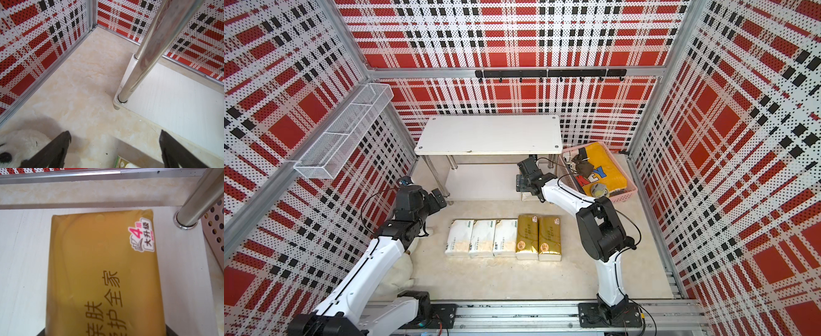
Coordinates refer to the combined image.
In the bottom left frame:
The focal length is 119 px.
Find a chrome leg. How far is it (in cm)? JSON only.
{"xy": [205, 193], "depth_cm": 11.5}
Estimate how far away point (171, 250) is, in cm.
15.2
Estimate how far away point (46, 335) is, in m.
0.067
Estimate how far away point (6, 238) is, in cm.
18.8
